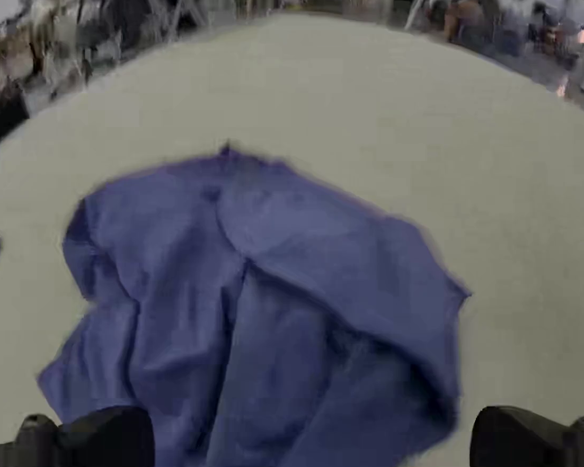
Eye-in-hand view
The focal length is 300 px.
| camera depth of the surface at (67, 97) | 422 mm |
| camera-to-surface at (282, 36) distance | 583 mm |
| more remote of the surface at (537, 173) and the surface at (330, 69) | the surface at (330, 69) |
